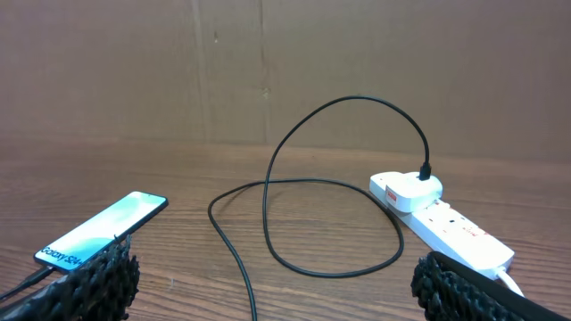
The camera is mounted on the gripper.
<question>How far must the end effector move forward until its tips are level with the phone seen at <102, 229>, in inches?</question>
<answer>Something like 9.4 in.</answer>
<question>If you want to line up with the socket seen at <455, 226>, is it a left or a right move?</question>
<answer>That's right.</answer>
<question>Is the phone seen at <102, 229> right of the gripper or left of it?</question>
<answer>Left, that's it.</answer>
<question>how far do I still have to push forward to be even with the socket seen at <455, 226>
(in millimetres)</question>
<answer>210 mm more.</answer>
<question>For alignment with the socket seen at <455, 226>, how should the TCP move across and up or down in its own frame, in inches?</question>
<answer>It's 8.1 in right and 5.7 in down in the gripper's frame.</answer>
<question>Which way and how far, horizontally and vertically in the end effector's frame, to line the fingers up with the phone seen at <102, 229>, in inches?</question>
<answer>In the gripper's frame, pointing the fingers straight at the phone seen at <102, 229> calls for a shift of 9.7 in left and 6.9 in down.</answer>
